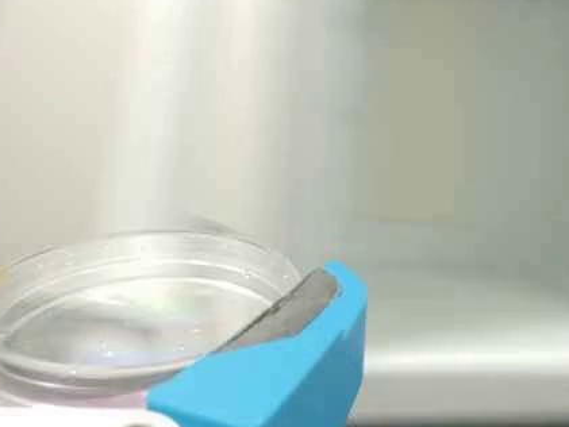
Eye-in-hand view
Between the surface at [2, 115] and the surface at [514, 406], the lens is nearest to the surface at [514, 406].
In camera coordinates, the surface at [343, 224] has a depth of 61.6 cm.
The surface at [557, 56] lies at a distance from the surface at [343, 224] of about 26.2 cm.
